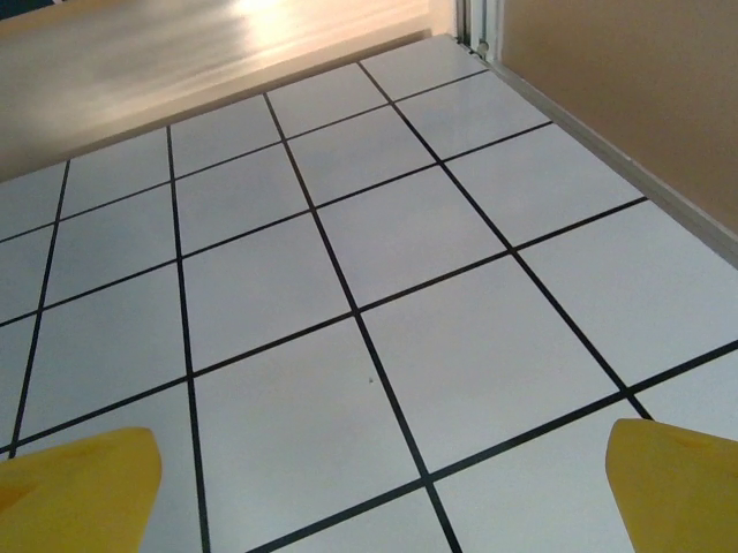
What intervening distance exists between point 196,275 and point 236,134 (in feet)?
0.556

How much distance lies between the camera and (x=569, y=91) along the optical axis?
401mm

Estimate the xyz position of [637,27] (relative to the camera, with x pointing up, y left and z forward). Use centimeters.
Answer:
(18.2, -19.2, 32.1)

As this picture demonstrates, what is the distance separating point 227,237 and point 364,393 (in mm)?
162

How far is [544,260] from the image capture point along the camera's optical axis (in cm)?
26.4

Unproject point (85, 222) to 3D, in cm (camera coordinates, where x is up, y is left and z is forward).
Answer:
(4.7, 22.9, 36.6)

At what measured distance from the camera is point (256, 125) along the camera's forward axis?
41.6 cm

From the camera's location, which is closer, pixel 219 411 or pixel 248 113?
pixel 219 411

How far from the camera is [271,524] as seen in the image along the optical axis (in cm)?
19.8

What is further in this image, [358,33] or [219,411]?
[358,33]

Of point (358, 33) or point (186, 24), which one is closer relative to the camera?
point (186, 24)

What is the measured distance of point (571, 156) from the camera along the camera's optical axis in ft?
1.041

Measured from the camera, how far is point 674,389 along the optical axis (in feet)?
0.673

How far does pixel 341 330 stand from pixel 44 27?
0.383 m

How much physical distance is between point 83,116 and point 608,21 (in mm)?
473

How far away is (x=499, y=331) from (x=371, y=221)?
0.117 meters

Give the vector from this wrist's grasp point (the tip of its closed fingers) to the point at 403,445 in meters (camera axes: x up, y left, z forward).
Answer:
(-0.042, -0.014, 0.118)

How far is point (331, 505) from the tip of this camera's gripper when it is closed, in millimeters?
125

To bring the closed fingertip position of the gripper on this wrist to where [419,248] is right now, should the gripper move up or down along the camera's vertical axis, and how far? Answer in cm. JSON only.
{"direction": "up", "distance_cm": 5.5}

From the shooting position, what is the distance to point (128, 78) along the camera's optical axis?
1.420 ft

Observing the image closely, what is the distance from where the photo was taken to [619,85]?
1.148 feet

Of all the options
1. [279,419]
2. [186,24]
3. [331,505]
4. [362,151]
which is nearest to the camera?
[331,505]

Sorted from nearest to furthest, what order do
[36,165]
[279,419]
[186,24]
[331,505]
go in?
[331,505] < [279,419] < [186,24] < [36,165]

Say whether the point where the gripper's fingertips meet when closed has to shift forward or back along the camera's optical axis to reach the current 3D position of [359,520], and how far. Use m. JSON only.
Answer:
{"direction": "forward", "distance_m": 0.100}

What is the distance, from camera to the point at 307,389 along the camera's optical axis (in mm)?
237

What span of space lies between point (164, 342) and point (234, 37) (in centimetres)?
32.2

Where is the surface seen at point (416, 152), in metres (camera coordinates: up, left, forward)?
(0.099, -0.037, 0.350)
